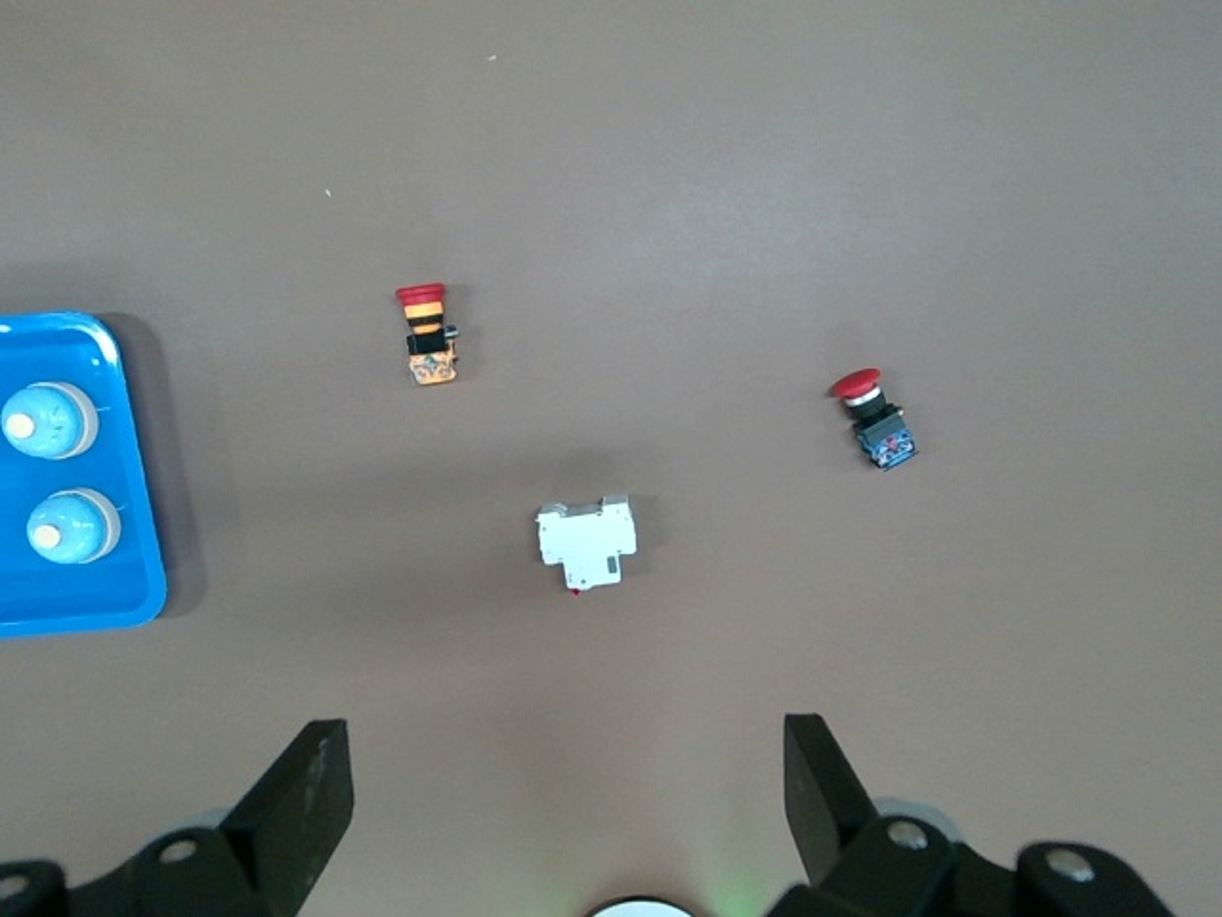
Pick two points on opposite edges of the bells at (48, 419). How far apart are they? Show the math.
Real span ≈ 6.0 cm
Edges: (31, 385), (66, 455)
Span in the image = √((66 - 31)² + (455 - 385)²) = 78 px
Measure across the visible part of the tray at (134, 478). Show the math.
Real span ≈ 26.7 cm
Edges: (84, 314), (84, 631)
Span in the image = 631 - 314 = 317 px
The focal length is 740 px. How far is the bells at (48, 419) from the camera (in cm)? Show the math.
Depth = focal length × real span / span in the image = 740 × 6.0 / 78 = 56.9 cm
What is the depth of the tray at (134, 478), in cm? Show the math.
Depth = focal length × real span / span in the image = 740 × 26.7 / 317 = 62.3 cm
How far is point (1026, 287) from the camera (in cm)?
59.5
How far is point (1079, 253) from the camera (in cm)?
59.0
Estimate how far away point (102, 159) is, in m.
0.583
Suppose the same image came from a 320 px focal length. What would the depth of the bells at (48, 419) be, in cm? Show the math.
Depth = focal length × real span / span in the image = 320 × 6.0 / 78 = 24.6 cm
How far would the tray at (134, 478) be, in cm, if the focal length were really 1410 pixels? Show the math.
Depth = focal length × real span / span in the image = 1410 × 26.7 / 317 = 118.8 cm
